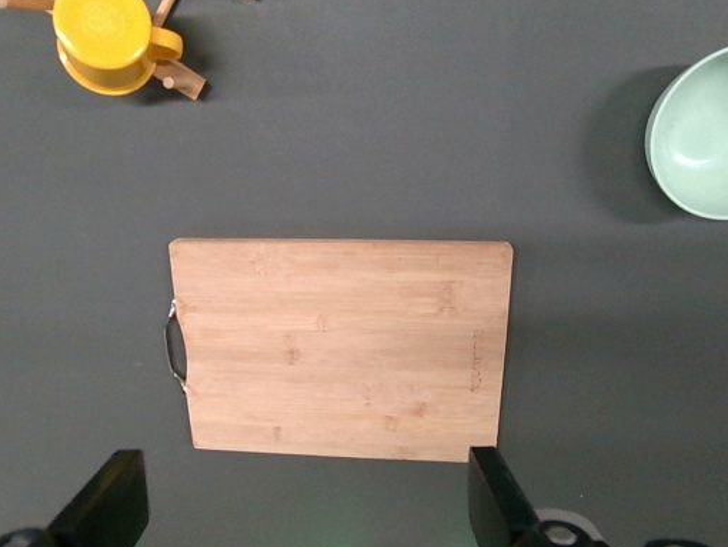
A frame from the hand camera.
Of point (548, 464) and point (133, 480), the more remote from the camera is point (548, 464).
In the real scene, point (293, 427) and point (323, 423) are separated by 0.034 m, point to point.
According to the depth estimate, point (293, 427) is 0.591 m from the camera.
